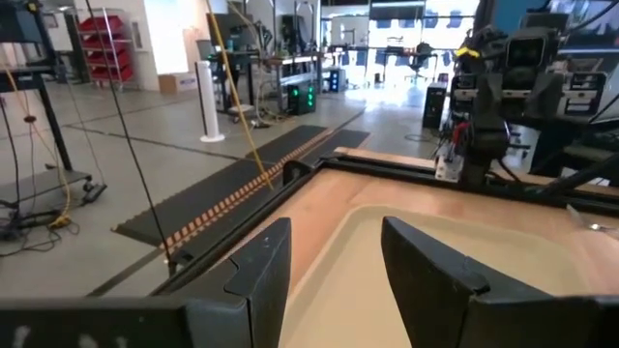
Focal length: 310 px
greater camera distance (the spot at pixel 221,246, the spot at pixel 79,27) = the spot at pixel 79,27
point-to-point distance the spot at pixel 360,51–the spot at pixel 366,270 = 570 cm
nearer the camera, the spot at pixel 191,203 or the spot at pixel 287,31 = the spot at pixel 191,203
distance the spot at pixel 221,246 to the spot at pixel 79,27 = 694 cm
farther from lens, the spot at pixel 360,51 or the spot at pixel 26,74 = the spot at pixel 360,51
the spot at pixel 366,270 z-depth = 47 cm
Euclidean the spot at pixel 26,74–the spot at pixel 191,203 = 148 cm
